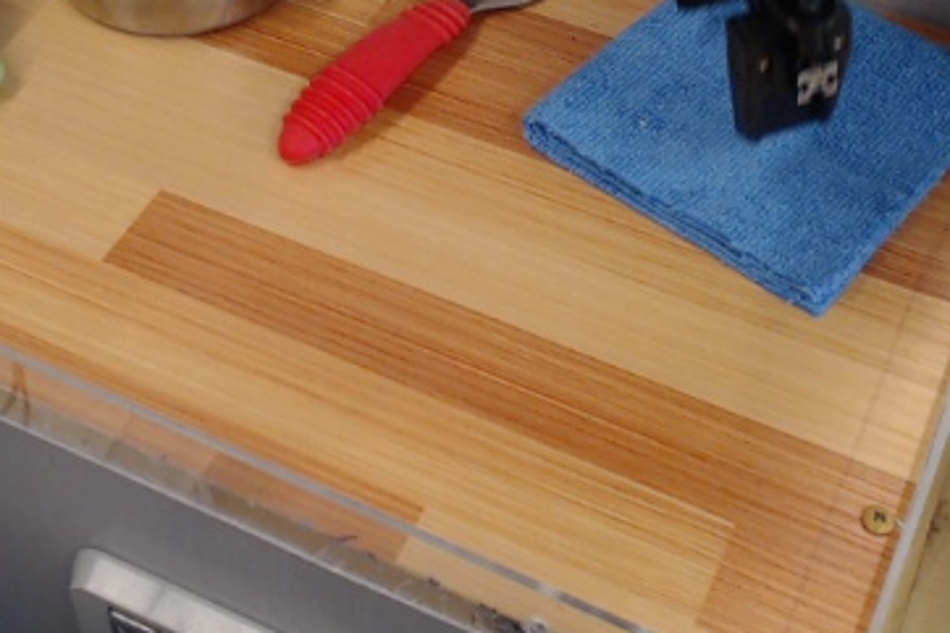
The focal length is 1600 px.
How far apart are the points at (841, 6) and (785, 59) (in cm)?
1.9
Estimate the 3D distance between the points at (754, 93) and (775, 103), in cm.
1.9
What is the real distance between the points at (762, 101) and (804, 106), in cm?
2.5
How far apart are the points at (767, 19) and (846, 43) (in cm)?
2.2
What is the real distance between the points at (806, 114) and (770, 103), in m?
0.024
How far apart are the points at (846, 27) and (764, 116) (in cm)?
3.5
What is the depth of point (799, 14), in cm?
38.0
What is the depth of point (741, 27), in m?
0.403
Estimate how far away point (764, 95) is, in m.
0.412
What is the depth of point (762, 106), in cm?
41.8
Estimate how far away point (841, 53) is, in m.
0.407
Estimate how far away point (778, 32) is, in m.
0.396
